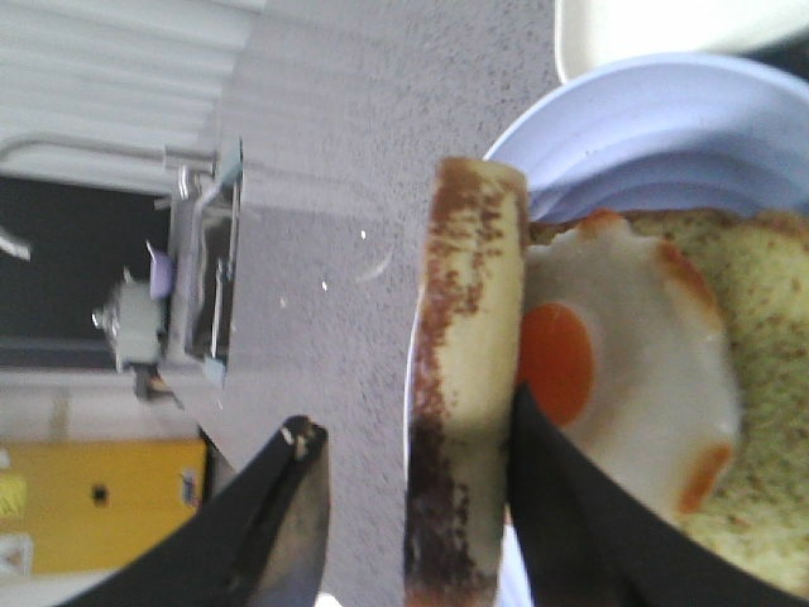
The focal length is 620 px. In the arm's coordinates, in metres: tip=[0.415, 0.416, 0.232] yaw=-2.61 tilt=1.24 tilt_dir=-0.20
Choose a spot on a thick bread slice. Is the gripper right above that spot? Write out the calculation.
Thick bread slice: at (470, 302)
Going straight down, the gripper lands at: (716, 463)
Error right in the picture ~ 0.018 m, after correcting for the viewing angle (in raw pixels, the point is left of the landing spot)
Error up in the picture ~ 0.025 m
Picture right, in the arm's axes = (cos(yaw), sin(yaw)) = (cos(-2.61), sin(-2.61)) = (-0.862, -0.507)
Picture up, in the arm's axes = (-sin(yaw), cos(yaw)) = (0.507, -0.862)
Move = error right * picture right + error up * picture up = 0.018 * (-0.862, -0.507) + 0.025 * (0.507, -0.862) = (-0.003, -0.031) m
Target = tip + move = (0.415, 0.416) + (-0.003, -0.031) = (0.412, 0.385) m
Distance to move = sqrt((-0.003)**2 + (-0.031)**2) = 0.031 m
Lined up (within 0.02 m)? 0.031 >= 0.02, so no
